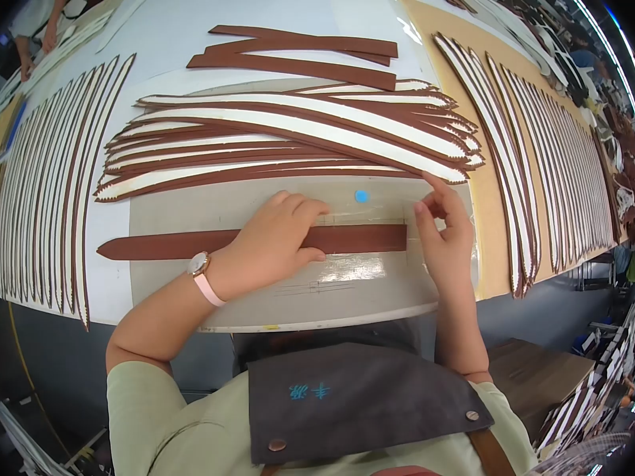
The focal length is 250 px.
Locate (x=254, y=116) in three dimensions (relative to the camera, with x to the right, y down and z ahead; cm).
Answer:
(-7.9, -15.4, 27.3)

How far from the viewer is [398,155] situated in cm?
31.0

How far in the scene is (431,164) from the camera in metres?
0.321

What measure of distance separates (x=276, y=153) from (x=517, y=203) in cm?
44.3

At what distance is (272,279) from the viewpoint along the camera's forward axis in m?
0.254

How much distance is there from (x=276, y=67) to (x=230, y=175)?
20.4 cm

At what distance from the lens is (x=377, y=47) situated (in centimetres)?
34.3

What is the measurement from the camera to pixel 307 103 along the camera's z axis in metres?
0.282

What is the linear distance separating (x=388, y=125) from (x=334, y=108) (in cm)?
7.5

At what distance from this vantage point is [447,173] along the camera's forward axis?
331mm

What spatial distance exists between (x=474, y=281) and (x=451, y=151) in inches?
8.35

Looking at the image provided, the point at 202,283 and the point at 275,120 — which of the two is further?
the point at 275,120

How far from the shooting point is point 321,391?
0.651ft

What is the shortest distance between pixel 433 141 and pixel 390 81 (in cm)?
13.4

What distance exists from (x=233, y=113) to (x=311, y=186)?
0.471ft

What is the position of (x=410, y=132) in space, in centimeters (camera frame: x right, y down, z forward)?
(12.8, -14.5, 29.7)

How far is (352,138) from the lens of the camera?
0.966 feet

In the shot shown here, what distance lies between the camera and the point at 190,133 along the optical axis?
264 mm

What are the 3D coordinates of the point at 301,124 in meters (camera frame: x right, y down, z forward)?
(-0.020, -0.141, 0.281)
